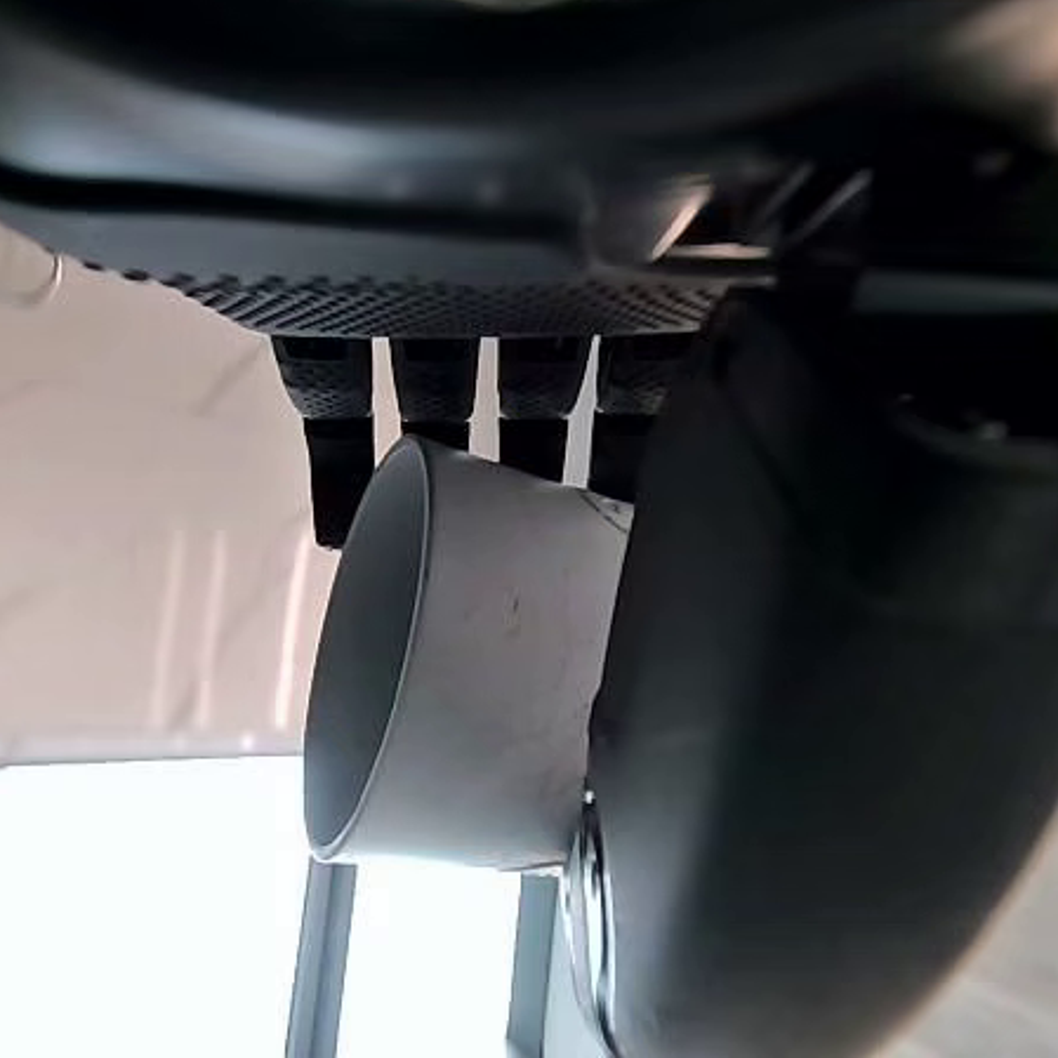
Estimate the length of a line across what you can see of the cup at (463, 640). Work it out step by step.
Physical size ≈ 6.3 cm
Edges: (424, 858), (496, 464)
Size in the image = √((496 − 424)² + (858 − 464)²) = 401 px
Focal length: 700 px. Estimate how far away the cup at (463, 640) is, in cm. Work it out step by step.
Depth = focal length × physical size ÷ size in the image = 700 × 6.3 ÷ 401 = 11.0 cm
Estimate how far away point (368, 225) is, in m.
0.054
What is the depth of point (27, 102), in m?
0.046
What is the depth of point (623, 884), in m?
0.070
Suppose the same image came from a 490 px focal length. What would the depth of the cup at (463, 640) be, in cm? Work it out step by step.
Depth = focal length × physical size ÷ size in the image = 490 × 6.3 ÷ 401 = 7.7 cm
